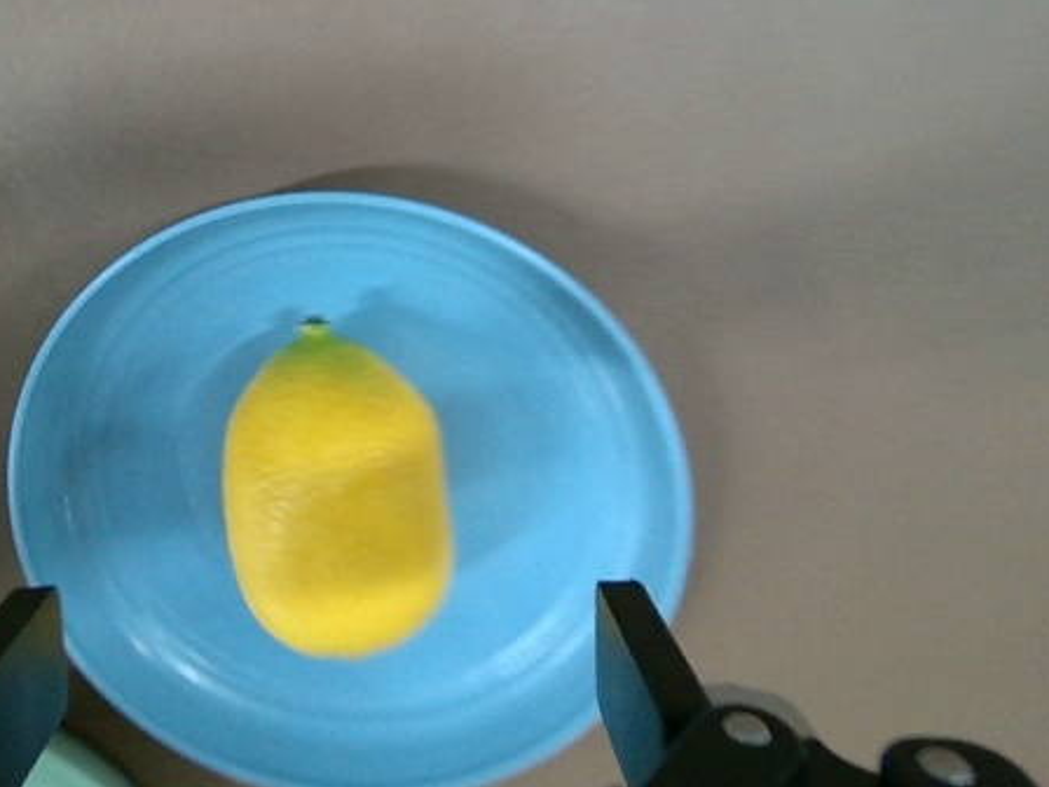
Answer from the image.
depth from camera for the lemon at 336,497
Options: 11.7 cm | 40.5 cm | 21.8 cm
21.8 cm

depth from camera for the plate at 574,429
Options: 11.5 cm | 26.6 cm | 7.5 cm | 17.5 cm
26.6 cm

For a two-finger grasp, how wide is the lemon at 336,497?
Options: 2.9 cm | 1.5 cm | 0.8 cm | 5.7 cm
5.7 cm

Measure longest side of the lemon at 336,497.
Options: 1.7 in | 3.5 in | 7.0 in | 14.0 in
3.5 in

